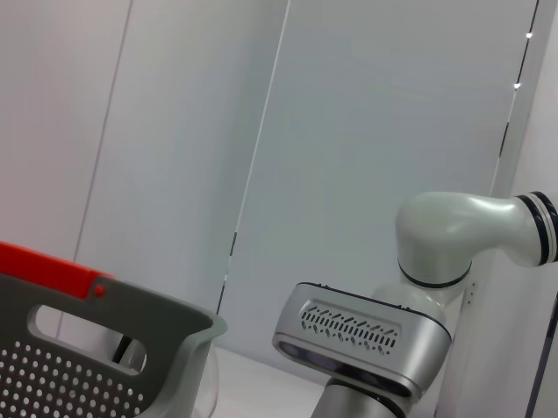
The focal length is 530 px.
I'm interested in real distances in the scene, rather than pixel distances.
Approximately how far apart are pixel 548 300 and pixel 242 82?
630 millimetres

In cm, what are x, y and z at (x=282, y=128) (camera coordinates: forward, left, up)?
(90.7, -0.7, 13.7)

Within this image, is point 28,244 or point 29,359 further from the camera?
point 28,244

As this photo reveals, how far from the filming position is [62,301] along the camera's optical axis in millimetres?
420

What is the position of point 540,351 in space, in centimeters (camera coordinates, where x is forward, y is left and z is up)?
(92.1, -44.3, -24.3)

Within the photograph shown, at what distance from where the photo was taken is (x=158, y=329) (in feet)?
1.282

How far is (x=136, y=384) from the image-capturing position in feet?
1.303

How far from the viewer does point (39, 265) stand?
429mm

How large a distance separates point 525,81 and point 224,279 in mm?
570

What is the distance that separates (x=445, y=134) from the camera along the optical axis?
840 mm

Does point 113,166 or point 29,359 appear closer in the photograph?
point 29,359

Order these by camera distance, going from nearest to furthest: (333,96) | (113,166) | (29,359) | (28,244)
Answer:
(29,359), (28,244), (113,166), (333,96)

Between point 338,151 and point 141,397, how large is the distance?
1.886ft

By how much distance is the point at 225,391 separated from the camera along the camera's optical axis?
0.729 meters

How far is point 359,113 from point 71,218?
19.47 inches

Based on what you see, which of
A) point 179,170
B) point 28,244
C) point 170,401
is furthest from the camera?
point 179,170

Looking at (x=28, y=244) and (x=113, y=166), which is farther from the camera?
(x=113, y=166)

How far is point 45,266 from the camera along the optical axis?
0.428 meters

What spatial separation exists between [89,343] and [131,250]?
12.2 centimetres

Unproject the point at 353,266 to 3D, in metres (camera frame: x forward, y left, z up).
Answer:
(0.862, -0.119, -0.094)

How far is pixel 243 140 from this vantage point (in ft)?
3.023

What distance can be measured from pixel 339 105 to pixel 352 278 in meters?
0.285

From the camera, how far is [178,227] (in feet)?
2.544
